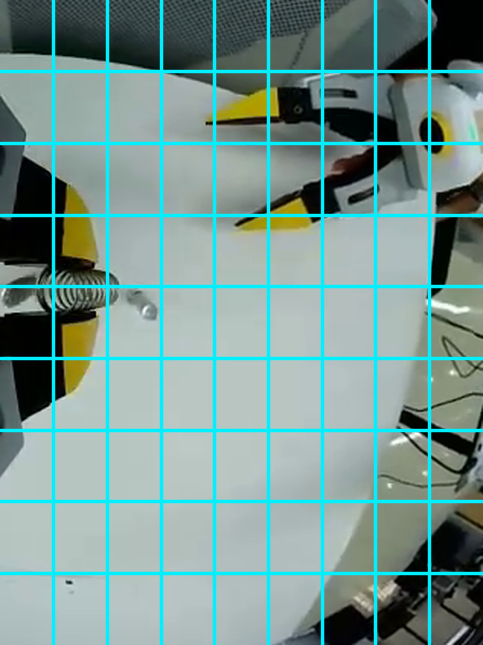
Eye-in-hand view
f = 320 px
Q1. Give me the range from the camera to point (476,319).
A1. 2.086m

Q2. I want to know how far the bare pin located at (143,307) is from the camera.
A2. 0.199m

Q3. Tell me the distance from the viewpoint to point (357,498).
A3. 0.471m

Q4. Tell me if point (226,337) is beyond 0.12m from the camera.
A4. yes

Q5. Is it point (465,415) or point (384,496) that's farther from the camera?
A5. point (465,415)

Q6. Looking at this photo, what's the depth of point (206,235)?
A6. 0.264m

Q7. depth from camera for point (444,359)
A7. 1.853m

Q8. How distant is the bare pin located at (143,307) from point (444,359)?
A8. 2.194m

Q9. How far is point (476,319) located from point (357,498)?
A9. 2.339m

